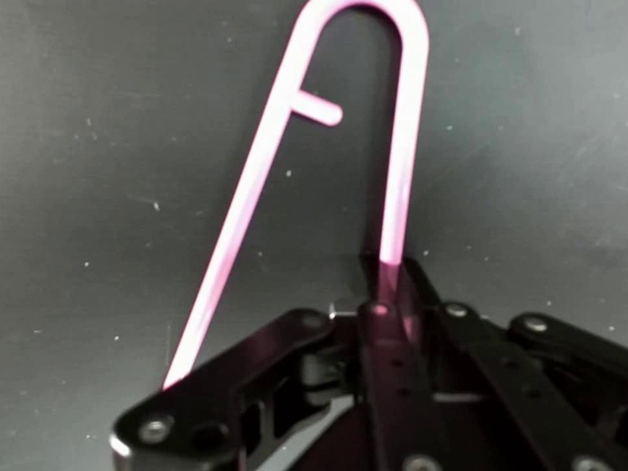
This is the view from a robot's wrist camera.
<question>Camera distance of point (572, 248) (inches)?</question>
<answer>7</answer>
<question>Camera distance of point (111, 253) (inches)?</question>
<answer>7</answer>
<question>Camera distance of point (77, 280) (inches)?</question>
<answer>7</answer>
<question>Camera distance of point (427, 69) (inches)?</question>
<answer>6</answer>
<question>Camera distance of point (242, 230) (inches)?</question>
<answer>6</answer>
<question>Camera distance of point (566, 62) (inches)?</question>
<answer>6</answer>
